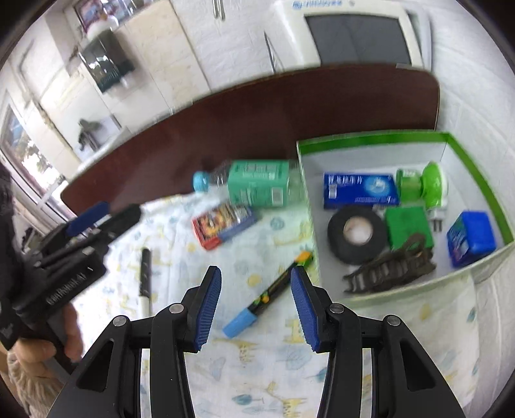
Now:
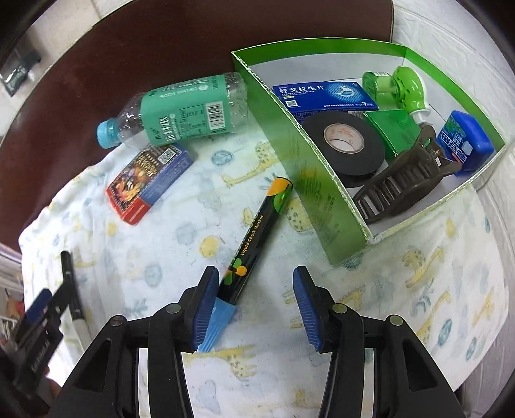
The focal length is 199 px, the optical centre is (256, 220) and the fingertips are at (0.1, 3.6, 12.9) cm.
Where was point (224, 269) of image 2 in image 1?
[257, 296]
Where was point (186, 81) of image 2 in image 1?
[261, 161]
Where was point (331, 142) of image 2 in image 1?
[347, 232]
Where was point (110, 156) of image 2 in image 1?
[199, 195]
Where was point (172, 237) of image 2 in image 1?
[232, 267]
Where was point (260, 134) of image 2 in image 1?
[306, 213]
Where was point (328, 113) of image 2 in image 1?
[353, 208]
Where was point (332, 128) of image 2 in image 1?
[352, 220]
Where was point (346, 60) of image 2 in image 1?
[390, 151]
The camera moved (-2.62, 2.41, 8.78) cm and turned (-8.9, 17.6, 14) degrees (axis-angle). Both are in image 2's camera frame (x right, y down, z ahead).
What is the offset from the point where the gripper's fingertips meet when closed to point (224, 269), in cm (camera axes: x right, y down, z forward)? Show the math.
Match in image 1: (257, 296)
Lens distortion: too large to triangulate
Estimated depth ≈ 13.6 cm
Right of the camera ≈ -2.2 cm
Down from the camera ≈ 3.5 cm
Offset = (right, down, depth) - fingertips = (-2.2, 3.5, 13.6) - (0.1, 3.6, 12.9) = (-2.3, -0.1, 0.7) cm
Between the fingers? maybe
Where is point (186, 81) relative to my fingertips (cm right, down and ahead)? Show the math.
Match in image 1: (261, 161)
Lens distortion: too large to triangulate
Estimated depth ≈ 14.0 cm
Right of the camera ≈ -6.4 cm
Down from the camera ≈ -12.6 cm
Offset = (right, down, depth) - fingertips = (-6.4, -12.6, 14.0) - (0.1, 3.6, 12.9) = (-6.5, -16.2, 1.1) cm
Between the fingers? no
